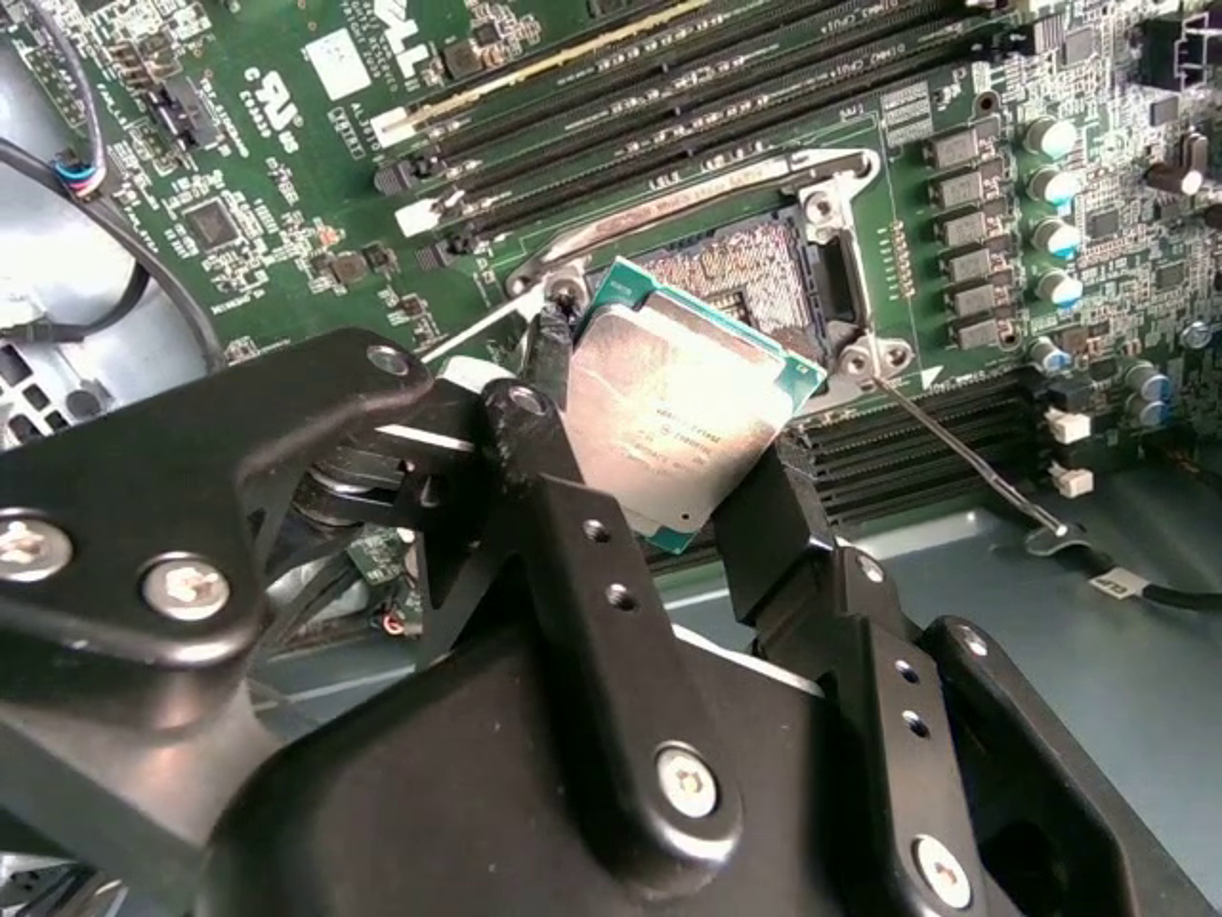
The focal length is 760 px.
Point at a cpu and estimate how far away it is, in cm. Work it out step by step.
Location: (678, 409)
Endpoints: (570, 363), (752, 463)
Size in pixels = √((752 - 570)² + (463 - 363)²) = 208 px
Real size ≈ 4.1 cm
Distance = focal length × real size / size in pixels = 760 × 4.1 / 208 = 15.0 cm
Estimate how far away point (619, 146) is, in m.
0.19
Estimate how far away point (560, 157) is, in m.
0.19
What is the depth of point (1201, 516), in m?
0.21
